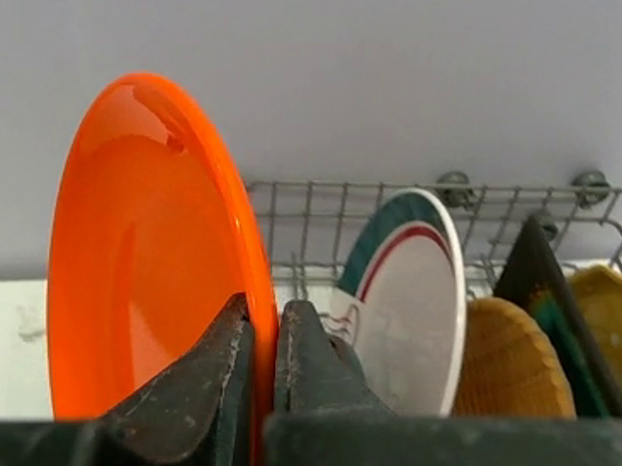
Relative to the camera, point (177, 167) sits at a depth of 18.1 centimetres.
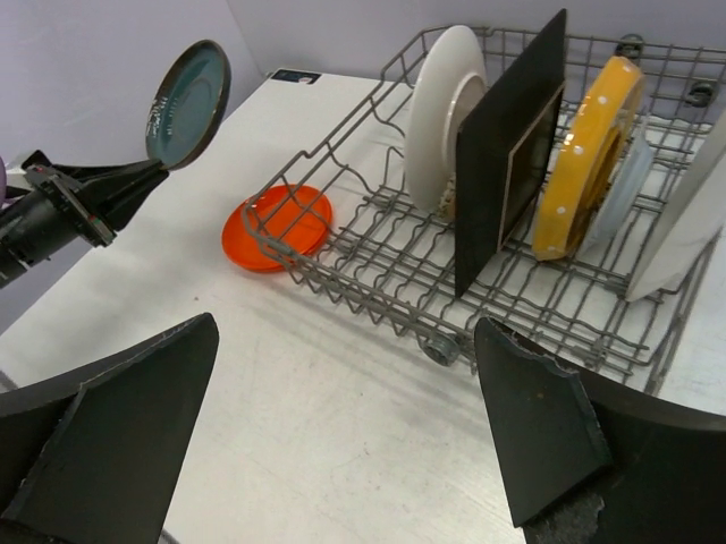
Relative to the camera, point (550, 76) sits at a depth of 38.6 centimetres.
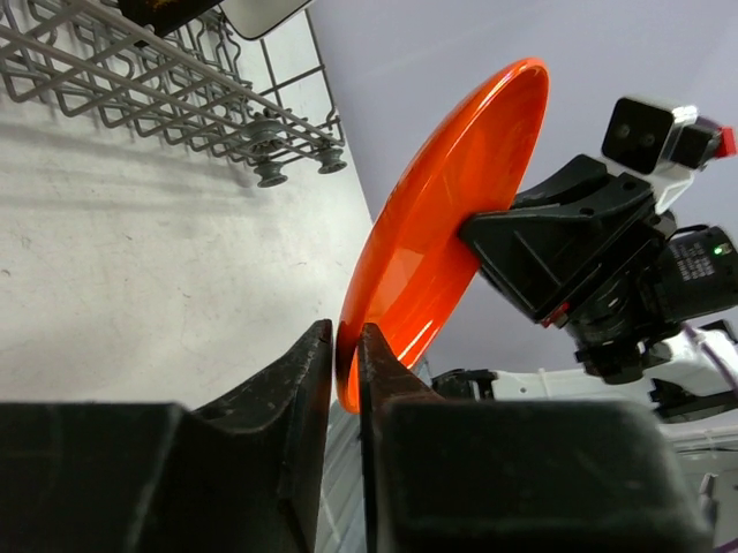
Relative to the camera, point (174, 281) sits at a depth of 31.5 centimetres.
